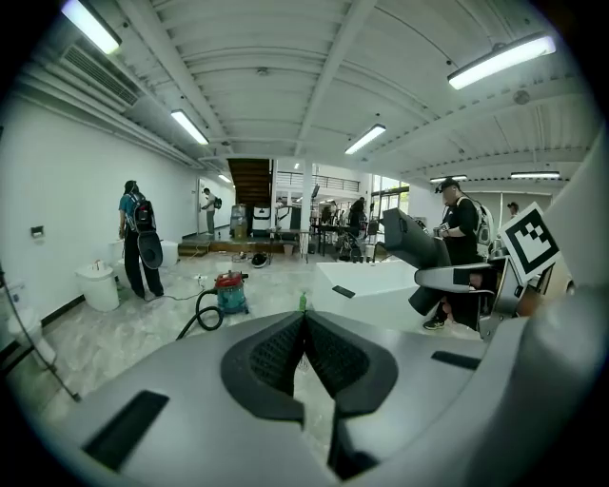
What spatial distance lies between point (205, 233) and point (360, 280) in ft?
16.682

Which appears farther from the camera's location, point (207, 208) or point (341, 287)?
point (207, 208)

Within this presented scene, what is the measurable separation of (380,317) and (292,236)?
343.7cm

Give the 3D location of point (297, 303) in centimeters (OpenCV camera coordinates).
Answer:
(-7.1, 80.8, 176.7)

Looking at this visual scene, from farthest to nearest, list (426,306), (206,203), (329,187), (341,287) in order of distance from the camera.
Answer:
(329,187)
(206,203)
(341,287)
(426,306)

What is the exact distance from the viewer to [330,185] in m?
7.649

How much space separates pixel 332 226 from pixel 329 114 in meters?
2.543

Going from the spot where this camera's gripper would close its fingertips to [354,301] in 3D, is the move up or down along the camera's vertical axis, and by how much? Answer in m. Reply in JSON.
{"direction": "down", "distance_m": 0.406}

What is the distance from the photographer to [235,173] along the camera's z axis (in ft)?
13.136

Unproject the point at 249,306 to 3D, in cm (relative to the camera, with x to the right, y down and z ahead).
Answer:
(-64.7, 80.2, 161.6)

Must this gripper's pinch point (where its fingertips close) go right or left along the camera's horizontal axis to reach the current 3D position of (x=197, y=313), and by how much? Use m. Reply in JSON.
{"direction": "left", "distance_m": 1.085}

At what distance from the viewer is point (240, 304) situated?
1475mm

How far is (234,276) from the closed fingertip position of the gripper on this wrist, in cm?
159.1

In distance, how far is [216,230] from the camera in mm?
5050

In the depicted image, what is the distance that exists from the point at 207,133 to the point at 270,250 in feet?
10.215

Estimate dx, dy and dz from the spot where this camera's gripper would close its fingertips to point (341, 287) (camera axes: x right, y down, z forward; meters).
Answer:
(0.293, 0.314, 0.978)

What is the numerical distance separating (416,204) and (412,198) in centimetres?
36.9

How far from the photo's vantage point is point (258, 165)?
3900 millimetres

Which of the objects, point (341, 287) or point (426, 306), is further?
point (341, 287)

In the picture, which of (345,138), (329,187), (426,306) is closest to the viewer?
(426,306)

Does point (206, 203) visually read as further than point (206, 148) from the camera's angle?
Yes

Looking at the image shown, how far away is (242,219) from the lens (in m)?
4.292

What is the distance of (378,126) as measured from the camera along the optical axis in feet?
5.597

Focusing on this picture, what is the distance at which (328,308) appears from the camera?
4.139 ft

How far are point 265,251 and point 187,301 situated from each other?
240.3 cm

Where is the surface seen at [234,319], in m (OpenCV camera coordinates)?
(-0.738, 0.845, 1.366)

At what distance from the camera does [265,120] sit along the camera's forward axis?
2153mm
